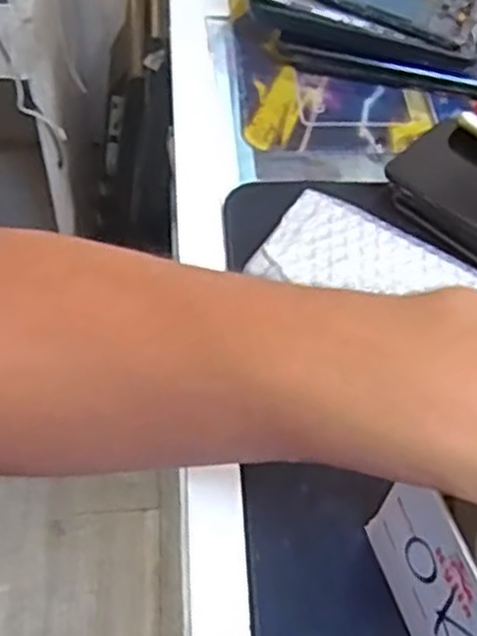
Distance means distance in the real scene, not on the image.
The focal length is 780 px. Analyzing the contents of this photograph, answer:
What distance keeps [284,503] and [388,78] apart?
0.306m

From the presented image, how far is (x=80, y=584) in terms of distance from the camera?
4.450ft

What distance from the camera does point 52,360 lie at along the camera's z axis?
0.237 meters

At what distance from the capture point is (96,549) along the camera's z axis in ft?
4.507

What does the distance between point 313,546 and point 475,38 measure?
0.349 meters

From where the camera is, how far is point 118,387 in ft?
0.757

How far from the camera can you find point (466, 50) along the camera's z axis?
495 mm

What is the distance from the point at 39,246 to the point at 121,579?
47.40 inches

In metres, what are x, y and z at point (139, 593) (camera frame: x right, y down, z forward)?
(-0.166, 0.466, 1.350)

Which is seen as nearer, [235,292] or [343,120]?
[235,292]

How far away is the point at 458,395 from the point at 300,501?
183 millimetres

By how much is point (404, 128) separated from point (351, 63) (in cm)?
6.0

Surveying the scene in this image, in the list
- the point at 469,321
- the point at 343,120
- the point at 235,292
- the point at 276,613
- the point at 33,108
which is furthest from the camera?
the point at 33,108

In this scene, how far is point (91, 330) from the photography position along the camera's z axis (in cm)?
23.5

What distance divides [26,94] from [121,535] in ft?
2.470

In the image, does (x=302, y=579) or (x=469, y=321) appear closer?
(x=469, y=321)

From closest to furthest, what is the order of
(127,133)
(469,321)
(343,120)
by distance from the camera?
(469,321) < (343,120) < (127,133)

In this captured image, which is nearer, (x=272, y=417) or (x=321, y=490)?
(x=272, y=417)

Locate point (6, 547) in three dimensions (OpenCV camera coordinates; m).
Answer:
(-0.399, 0.394, 1.383)

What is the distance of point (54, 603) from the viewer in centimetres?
134.3

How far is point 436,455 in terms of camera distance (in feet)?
0.650

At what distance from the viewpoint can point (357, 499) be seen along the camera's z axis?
14.37 inches

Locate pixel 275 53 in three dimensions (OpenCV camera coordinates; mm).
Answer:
(26, -187, 541)
